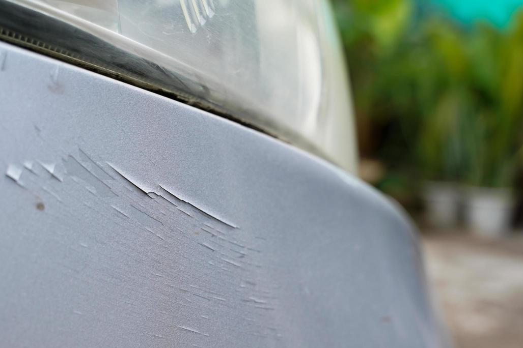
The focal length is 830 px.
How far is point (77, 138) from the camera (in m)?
1.367
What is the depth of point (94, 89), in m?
1.371
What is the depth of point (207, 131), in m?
1.398
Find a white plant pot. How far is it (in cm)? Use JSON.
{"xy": [489, 211], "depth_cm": 379.7}
